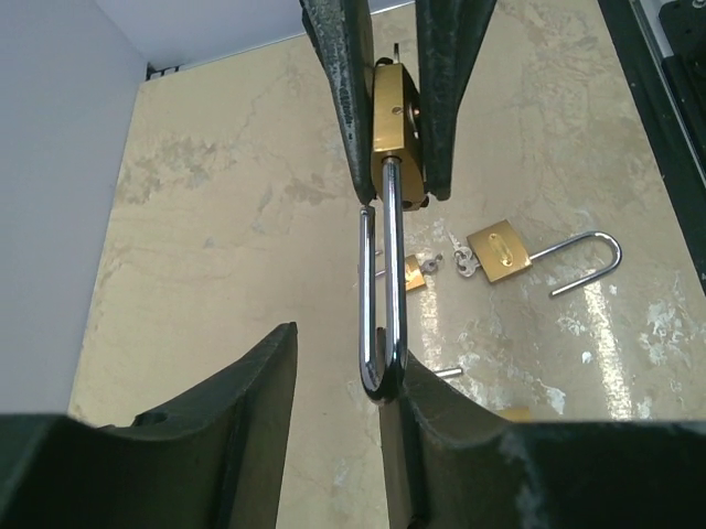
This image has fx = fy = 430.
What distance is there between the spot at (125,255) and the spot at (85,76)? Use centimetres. About 28 cm.
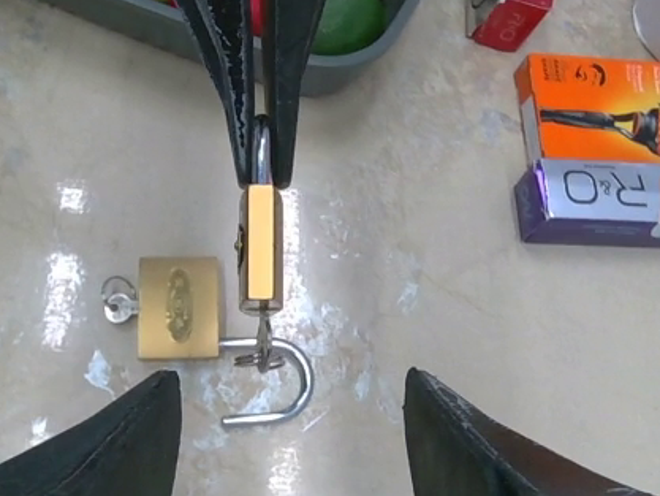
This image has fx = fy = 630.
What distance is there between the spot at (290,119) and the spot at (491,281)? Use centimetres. About 30 cm.
